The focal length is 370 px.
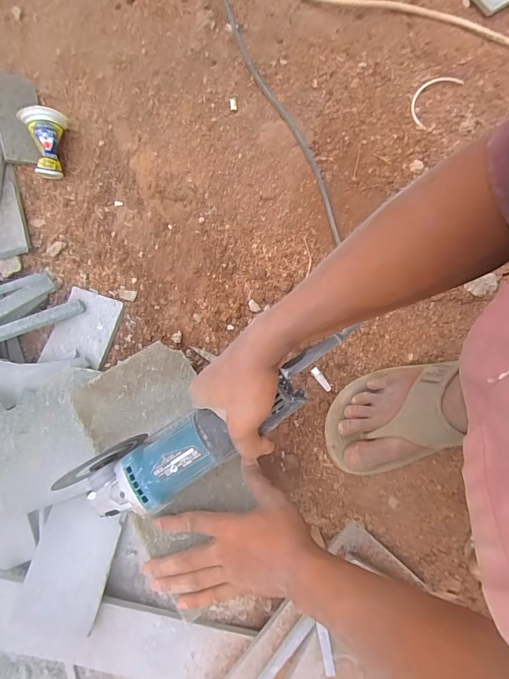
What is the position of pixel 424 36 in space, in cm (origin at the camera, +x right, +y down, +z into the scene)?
(25.5, -45.6, 55.2)

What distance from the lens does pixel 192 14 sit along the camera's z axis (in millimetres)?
589

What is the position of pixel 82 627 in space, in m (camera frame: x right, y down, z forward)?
(-0.201, 0.337, 0.430)

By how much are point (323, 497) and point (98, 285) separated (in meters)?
0.439

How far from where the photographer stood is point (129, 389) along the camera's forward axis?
0.471 meters

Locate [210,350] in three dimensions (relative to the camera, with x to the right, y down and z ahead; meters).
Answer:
(-0.064, 0.017, 0.541)

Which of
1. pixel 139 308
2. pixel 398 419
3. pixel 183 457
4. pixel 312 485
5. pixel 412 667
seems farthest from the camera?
pixel 139 308

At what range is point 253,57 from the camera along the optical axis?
1.864ft

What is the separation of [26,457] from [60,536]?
10.9cm

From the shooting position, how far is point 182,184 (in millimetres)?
558

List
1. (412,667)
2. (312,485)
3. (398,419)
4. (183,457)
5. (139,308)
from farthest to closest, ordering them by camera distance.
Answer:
(139,308), (312,485), (398,419), (183,457), (412,667)

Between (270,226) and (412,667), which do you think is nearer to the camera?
(412,667)

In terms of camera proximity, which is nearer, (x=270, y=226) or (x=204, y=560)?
(x=204, y=560)

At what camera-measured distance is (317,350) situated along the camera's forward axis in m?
0.369

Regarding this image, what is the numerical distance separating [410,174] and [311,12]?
31.0 cm

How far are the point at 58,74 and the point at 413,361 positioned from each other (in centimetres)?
72.5

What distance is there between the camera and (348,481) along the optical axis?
19.18 inches

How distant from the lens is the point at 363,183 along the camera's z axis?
1.792ft

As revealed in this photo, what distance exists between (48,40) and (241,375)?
2.298 feet

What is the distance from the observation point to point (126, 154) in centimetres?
57.8

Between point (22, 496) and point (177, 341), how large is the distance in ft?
0.885

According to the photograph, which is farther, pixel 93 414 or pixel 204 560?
pixel 93 414

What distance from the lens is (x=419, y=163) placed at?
0.534 meters
